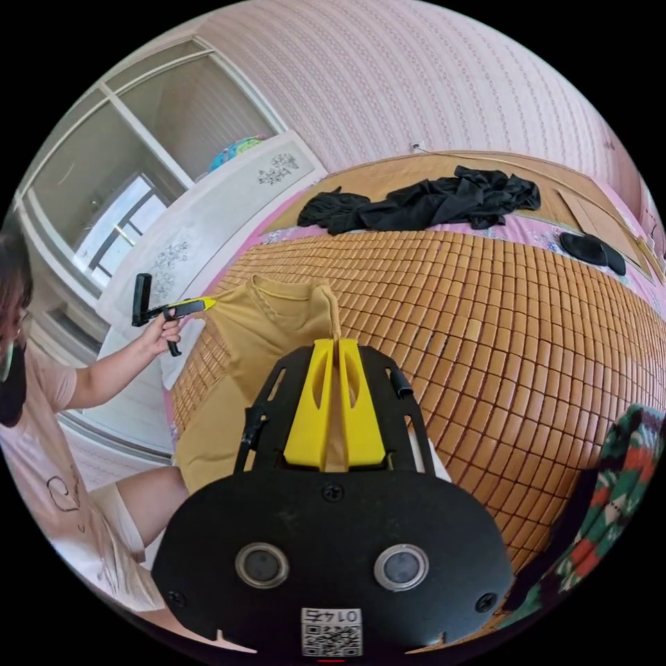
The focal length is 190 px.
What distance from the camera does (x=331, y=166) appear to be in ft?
3.990

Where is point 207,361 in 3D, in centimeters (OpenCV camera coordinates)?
(-41.8, 7.4, 57.1)

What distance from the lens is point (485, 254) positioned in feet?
0.988

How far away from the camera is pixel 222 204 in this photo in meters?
0.905

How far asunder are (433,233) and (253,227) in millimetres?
1120

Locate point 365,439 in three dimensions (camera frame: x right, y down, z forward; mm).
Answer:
(12, 36, 63)

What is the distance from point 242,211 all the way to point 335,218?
2.655 ft

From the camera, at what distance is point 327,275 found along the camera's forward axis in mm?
498

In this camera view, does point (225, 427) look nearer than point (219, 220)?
Yes

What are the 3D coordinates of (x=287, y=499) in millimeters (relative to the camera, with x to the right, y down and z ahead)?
(-12, 43, 41)

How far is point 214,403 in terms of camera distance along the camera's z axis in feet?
1.436

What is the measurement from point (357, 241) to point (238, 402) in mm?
531

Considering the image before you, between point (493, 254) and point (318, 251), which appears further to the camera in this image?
point (318, 251)

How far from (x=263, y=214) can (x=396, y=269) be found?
1.139 meters

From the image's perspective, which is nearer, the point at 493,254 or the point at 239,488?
the point at 239,488

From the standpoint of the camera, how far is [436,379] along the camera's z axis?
0.823ft

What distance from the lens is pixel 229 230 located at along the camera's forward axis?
0.991 m

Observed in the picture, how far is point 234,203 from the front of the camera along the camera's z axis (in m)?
0.947

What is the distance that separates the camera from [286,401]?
0.252 ft

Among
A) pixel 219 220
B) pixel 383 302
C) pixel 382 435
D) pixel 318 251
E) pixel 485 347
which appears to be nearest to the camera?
pixel 382 435

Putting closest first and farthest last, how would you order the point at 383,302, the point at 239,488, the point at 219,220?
1. the point at 239,488
2. the point at 383,302
3. the point at 219,220

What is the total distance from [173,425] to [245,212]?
1.221 metres

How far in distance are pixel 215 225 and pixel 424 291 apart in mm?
1212
